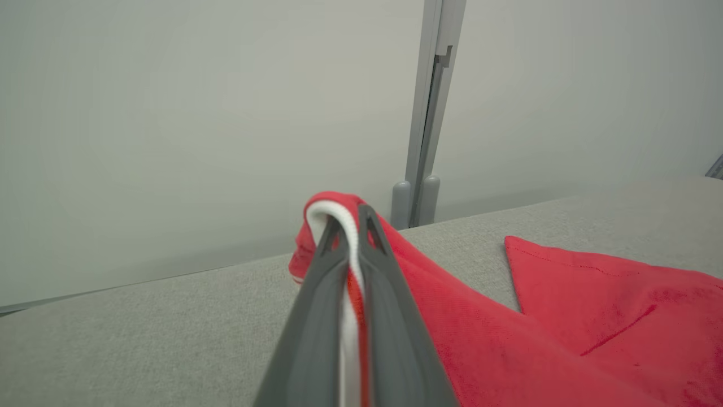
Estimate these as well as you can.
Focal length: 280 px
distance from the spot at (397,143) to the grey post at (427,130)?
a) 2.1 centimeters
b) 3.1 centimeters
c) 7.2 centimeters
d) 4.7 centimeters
c)
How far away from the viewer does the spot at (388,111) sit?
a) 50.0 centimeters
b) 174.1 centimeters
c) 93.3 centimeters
a)
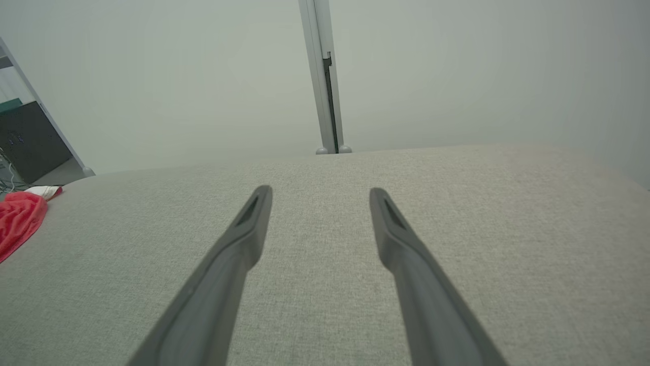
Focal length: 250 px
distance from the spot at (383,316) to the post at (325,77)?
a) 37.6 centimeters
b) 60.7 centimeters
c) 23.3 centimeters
b)
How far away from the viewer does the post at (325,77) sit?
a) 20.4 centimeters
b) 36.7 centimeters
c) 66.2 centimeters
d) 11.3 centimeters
c)
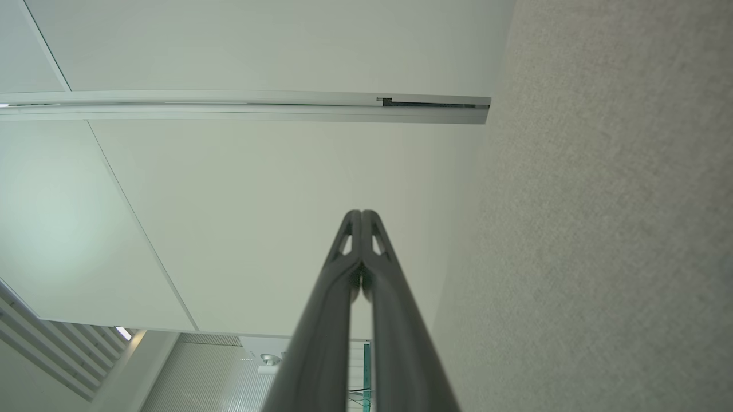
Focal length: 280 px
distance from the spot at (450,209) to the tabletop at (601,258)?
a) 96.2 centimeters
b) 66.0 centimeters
b)
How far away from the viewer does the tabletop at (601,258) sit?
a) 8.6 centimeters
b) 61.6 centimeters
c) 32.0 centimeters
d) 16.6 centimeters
d)
